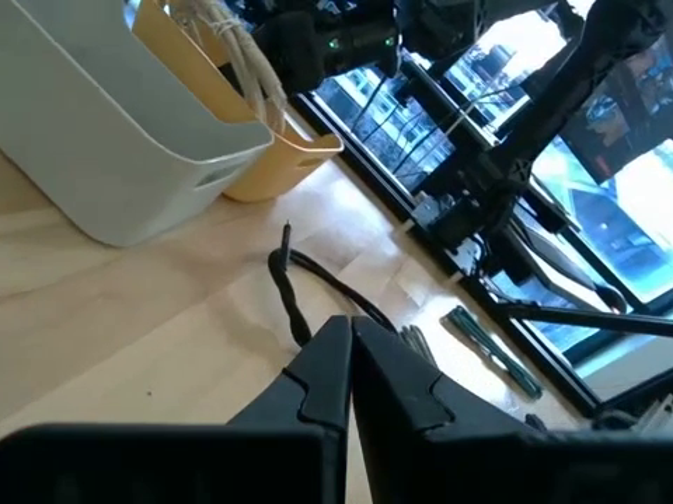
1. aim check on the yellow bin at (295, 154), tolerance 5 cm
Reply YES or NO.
YES.
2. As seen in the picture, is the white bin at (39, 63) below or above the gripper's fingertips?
Above.
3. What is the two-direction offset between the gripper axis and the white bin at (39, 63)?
Left: 14.3 cm; up: 6.9 cm.
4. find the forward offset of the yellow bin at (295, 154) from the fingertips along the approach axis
28.5 cm.
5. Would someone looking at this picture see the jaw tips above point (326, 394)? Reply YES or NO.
YES.
